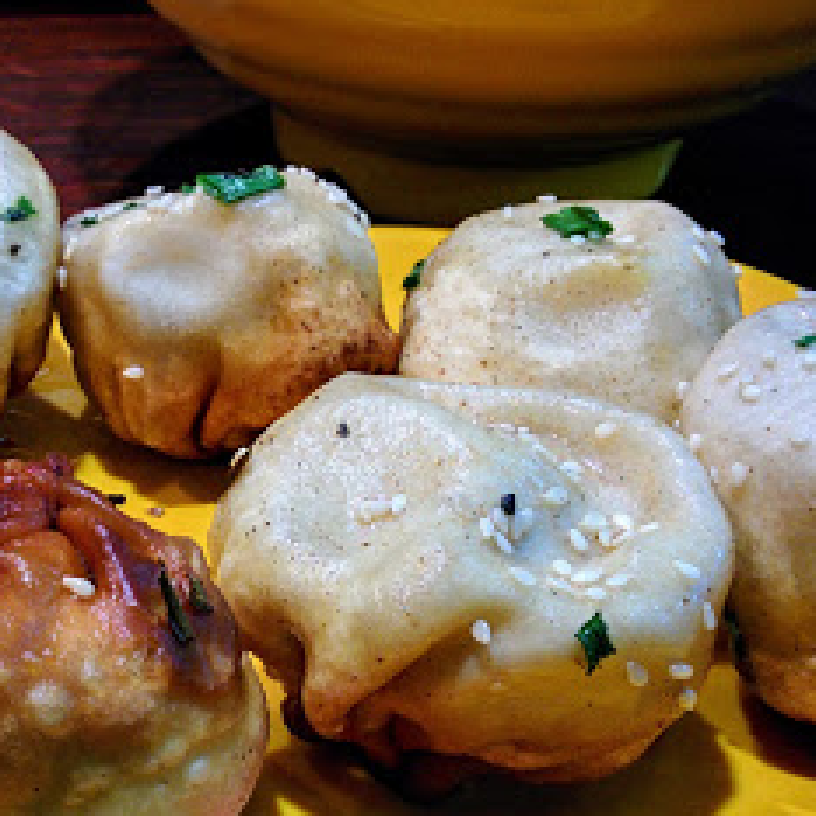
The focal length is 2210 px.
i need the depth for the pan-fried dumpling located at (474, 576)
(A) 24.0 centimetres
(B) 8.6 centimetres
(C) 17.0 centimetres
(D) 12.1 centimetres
(A) 24.0 centimetres
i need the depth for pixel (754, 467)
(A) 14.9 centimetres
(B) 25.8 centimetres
(B) 25.8 centimetres
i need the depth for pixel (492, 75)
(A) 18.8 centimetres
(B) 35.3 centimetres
(B) 35.3 centimetres
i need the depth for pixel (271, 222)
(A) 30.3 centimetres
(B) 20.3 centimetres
(A) 30.3 centimetres
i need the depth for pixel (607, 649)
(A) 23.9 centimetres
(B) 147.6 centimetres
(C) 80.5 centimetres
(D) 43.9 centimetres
(A) 23.9 centimetres
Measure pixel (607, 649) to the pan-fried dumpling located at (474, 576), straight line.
1.6 centimetres.
